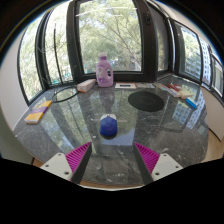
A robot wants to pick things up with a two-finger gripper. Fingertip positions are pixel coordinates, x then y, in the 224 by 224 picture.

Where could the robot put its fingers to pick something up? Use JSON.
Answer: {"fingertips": [[98, 125], [119, 124]]}

